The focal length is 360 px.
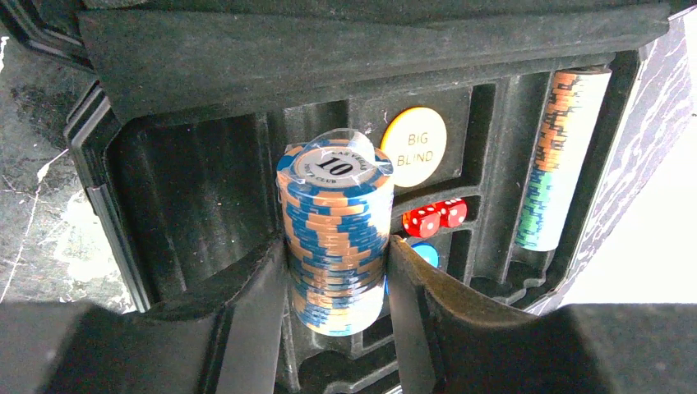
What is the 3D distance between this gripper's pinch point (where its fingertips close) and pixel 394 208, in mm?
77

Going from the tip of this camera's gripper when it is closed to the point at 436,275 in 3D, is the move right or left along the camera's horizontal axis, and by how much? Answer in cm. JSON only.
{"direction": "right", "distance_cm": 2.9}

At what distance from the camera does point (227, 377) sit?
0.221 ft

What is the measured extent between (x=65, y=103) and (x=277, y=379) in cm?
18.5

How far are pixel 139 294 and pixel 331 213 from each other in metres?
0.074

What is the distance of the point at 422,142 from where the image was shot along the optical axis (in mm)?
214

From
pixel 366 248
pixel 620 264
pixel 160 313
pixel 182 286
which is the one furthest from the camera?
pixel 620 264

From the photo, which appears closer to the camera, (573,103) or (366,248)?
(366,248)

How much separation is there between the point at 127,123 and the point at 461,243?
22.9cm

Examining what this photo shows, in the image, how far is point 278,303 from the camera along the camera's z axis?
12.0cm

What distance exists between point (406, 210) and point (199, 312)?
16.9cm

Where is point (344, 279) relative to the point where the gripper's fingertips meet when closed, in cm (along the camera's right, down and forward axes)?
(0.3, 1.0, -2.3)

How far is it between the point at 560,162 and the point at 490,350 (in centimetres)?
24.6

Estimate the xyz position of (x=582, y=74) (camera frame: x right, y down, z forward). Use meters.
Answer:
(0.152, -0.080, 0.223)

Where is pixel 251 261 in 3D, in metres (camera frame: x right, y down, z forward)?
(-0.028, 0.019, 0.109)

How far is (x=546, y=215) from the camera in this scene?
0.267 m

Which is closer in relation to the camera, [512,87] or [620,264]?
[512,87]

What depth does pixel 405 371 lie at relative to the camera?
0.102 metres

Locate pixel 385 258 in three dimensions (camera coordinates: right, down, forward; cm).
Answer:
(1.6, 2.2, 13.5)

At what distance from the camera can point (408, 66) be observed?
12.9 cm

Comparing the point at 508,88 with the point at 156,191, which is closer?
the point at 156,191

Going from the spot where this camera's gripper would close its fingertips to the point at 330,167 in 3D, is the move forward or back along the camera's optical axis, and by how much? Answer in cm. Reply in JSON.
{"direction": "back", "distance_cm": 3.0}

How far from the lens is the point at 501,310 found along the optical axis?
0.072 metres

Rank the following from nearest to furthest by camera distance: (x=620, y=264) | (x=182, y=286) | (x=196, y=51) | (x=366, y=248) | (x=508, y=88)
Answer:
(x=196, y=51) < (x=366, y=248) < (x=182, y=286) < (x=508, y=88) < (x=620, y=264)

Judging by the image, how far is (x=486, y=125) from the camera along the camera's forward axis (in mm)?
221

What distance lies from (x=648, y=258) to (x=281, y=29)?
22.52 inches

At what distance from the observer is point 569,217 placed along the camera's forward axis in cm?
29.4
